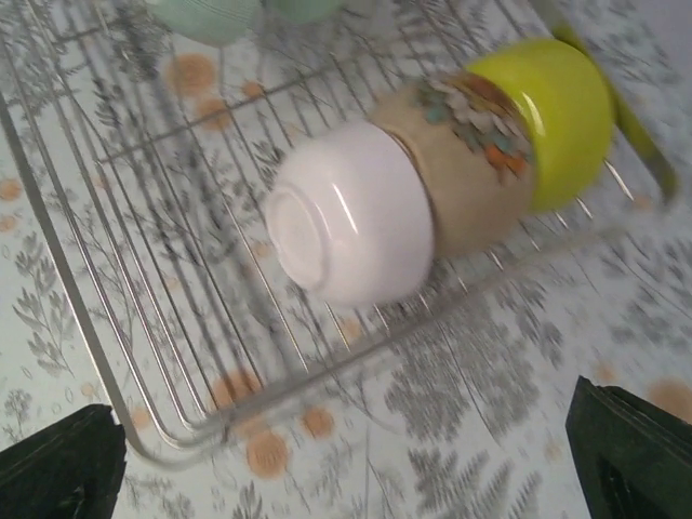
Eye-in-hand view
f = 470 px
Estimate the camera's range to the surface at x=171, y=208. 34.6cm
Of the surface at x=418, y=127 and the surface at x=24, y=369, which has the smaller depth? the surface at x=418, y=127
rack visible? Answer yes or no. yes
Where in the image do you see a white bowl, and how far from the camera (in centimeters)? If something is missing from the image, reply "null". x=350, y=227, 23.1cm
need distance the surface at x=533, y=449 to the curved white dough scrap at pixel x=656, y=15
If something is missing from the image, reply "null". null
